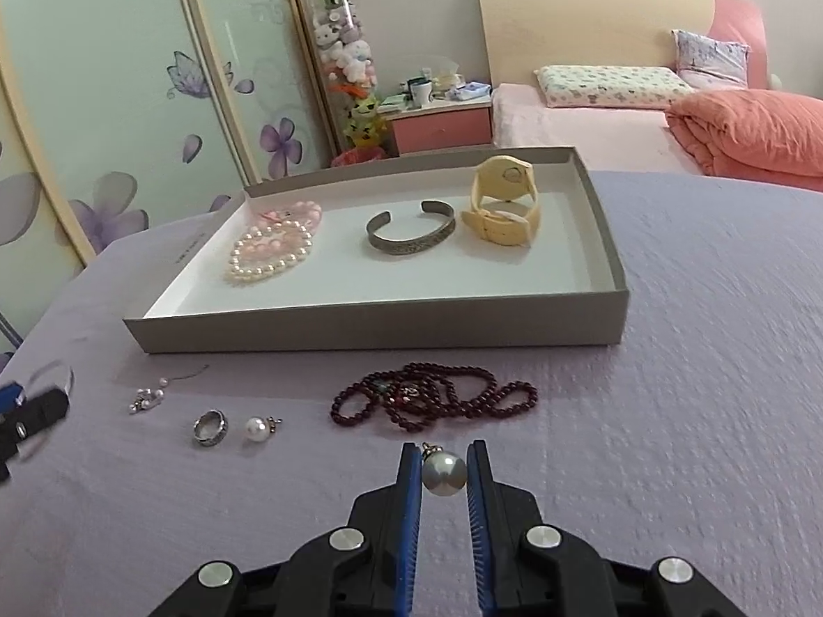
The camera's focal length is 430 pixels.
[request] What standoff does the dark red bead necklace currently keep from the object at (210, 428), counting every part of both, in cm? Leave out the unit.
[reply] 6
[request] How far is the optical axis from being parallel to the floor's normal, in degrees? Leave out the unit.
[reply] 52
